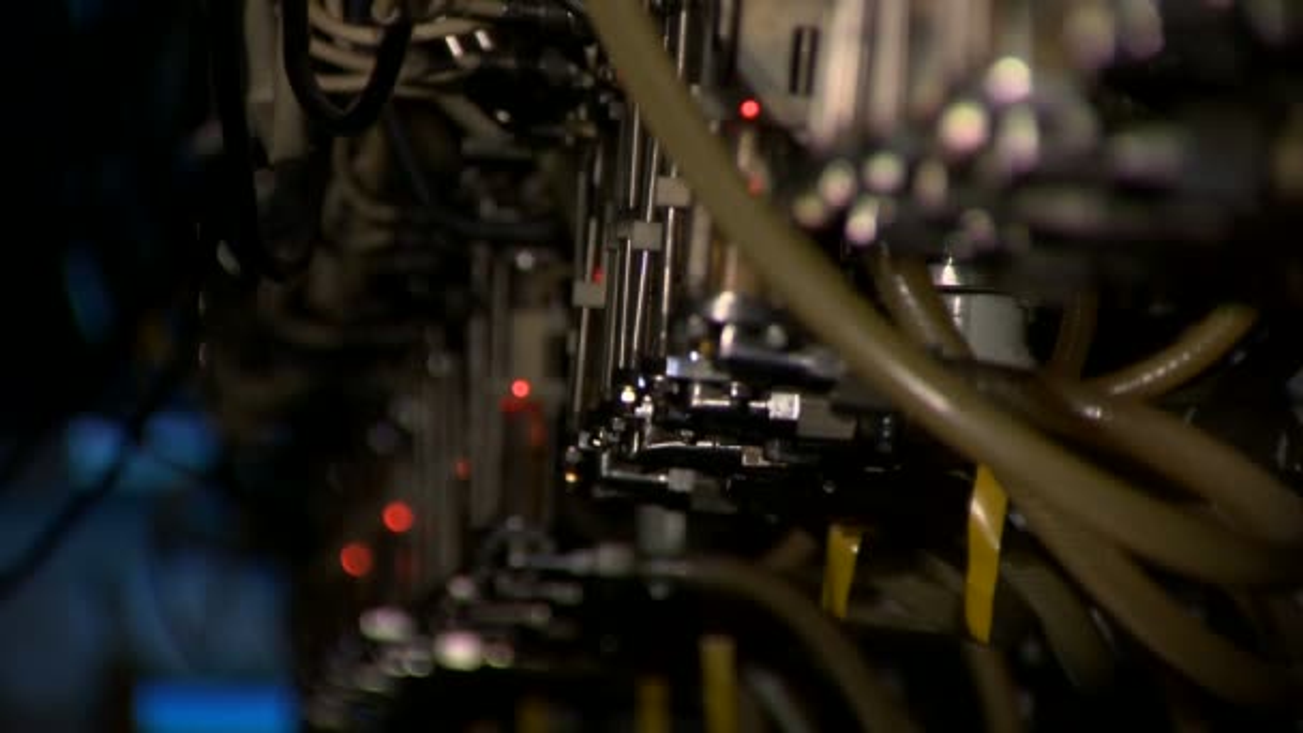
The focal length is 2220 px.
- the yellow bracket at pixel (984, 551) measured width (m): 0.010
- length of the yellow bracket at pixel (984, 551) (m): 0.055
- the yellow bracket at pixel (984, 551) depth (from camera) (m): 0.722
